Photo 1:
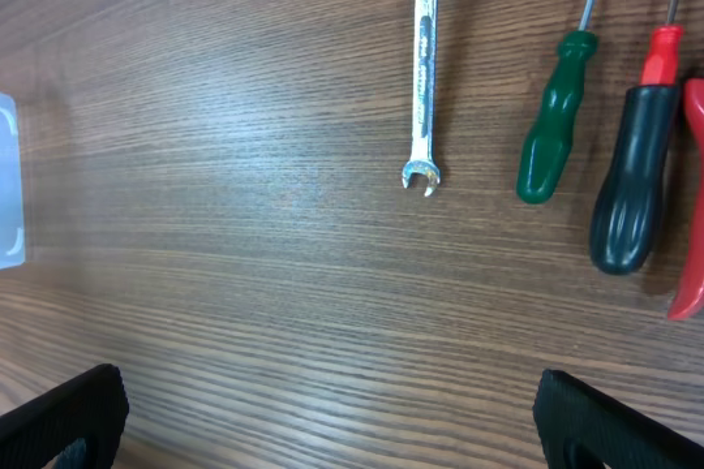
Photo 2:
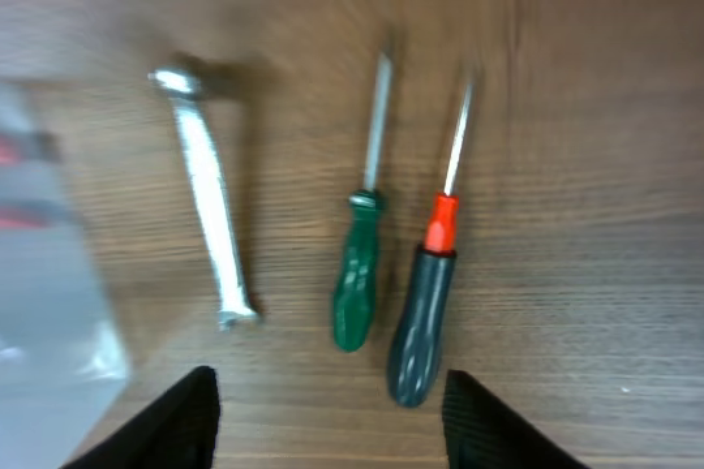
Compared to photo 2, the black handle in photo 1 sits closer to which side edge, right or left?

right

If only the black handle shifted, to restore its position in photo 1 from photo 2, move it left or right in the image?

right

